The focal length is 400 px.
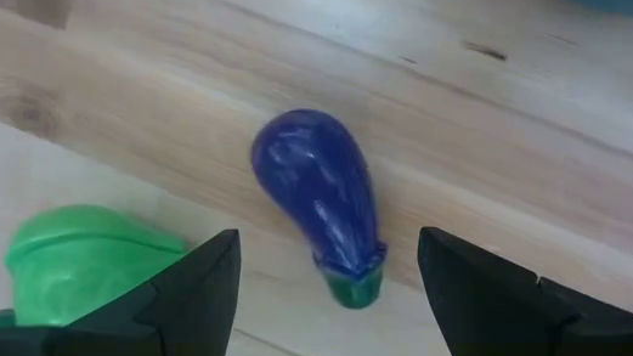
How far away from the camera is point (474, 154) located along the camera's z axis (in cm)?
15.3

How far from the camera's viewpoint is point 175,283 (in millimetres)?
71

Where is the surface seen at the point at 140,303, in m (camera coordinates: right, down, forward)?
(-0.029, 0.021, 0.063)

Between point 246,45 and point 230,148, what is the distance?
0.04 meters

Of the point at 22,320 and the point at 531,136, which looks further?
the point at 531,136

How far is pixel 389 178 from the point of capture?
0.507 ft

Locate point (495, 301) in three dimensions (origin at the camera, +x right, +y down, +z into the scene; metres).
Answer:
(0.032, 0.022, 0.073)

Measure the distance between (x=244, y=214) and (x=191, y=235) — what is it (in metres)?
0.02

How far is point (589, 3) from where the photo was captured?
133 mm

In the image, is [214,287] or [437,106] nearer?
[214,287]

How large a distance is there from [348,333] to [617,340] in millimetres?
122

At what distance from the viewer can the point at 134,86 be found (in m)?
0.15

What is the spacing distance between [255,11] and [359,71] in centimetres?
4.5

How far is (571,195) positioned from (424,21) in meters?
0.09

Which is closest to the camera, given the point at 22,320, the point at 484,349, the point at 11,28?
the point at 484,349

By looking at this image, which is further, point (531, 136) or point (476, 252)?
point (531, 136)

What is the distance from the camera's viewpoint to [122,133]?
0.503 feet

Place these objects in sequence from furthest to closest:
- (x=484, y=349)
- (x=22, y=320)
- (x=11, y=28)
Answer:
(x=11, y=28) > (x=22, y=320) > (x=484, y=349)

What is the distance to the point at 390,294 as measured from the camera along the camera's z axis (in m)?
0.16

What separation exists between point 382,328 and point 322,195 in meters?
0.07

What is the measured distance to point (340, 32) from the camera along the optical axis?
0.488ft

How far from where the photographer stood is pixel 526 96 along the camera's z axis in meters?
0.15

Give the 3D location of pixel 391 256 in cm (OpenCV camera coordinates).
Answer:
(2.9, 3.1, 15.8)
